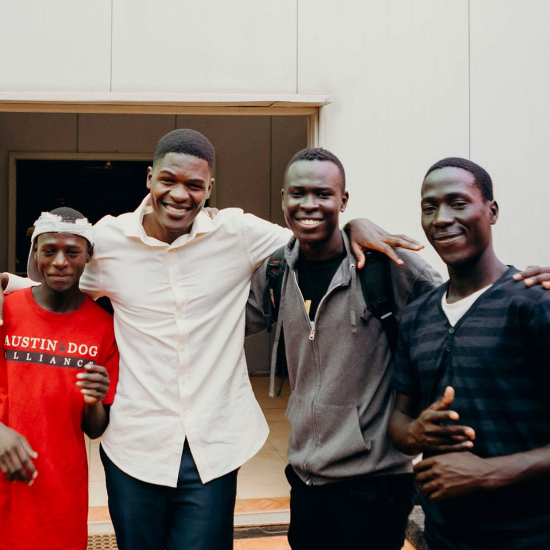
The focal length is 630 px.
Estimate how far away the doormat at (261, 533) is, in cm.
423.0
